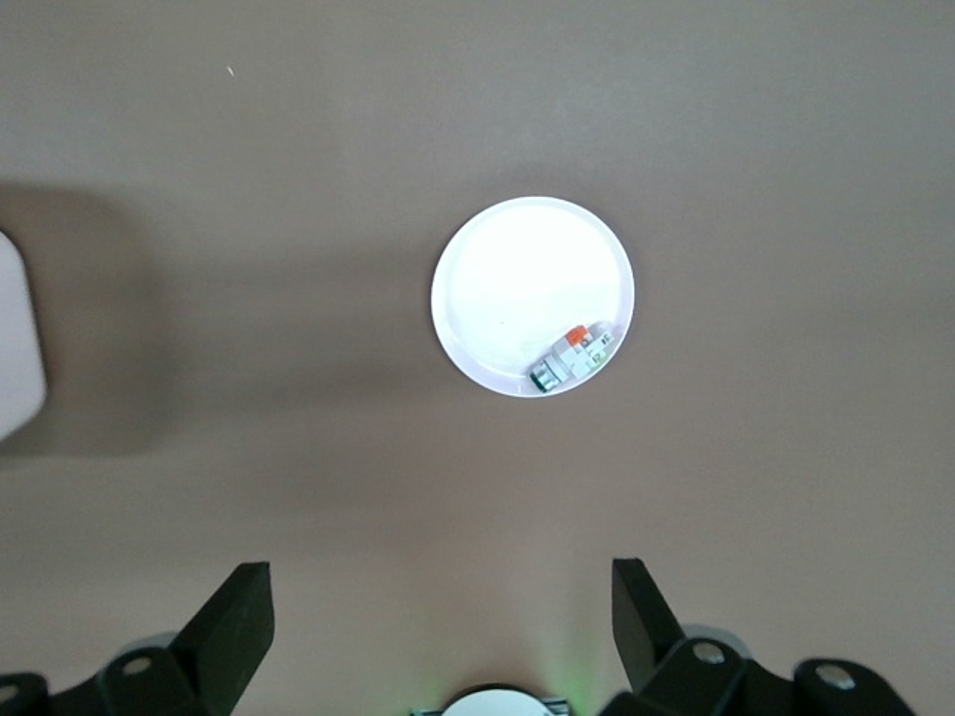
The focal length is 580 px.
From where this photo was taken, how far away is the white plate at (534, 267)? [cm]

52.7cm

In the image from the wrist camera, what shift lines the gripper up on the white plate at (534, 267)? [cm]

right 6.3cm, up 10.1cm

